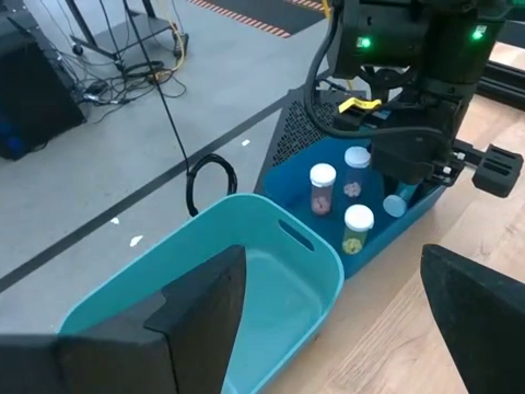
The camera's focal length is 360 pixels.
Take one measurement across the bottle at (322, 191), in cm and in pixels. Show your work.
Real size ≈ 6.0 cm
Edges: (322, 163), (322, 215)
Apparent size = 215 - 163 = 52 px
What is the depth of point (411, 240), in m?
0.385
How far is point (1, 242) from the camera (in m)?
1.518
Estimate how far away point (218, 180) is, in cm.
161.3
